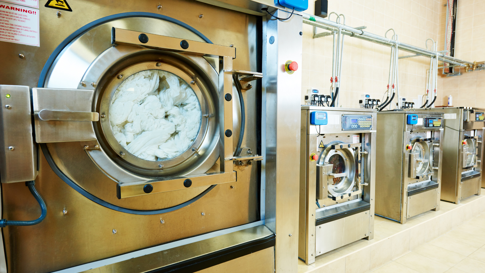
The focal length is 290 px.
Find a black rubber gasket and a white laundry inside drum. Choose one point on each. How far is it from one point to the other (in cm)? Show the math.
Black rubber gasket: at (42, 85), depth ≈ 117.6 cm
White laundry inside drum: at (154, 115), depth ≈ 142.8 cm
Offset across the image ≈ 39.0 cm
Depth offset = 142.8 - 117.6 = 25.2 cm
Distance = √(offset across the image² + depth offset²) = √(39.0² + 25.2²) = 46.4 cm
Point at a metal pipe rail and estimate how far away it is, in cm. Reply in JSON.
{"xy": [379, 39], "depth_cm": 302.3}
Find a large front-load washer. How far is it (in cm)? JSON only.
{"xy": [336, 178], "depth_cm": 229.5}
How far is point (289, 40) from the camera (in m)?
1.62
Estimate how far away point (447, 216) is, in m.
3.02
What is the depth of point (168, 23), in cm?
140.7
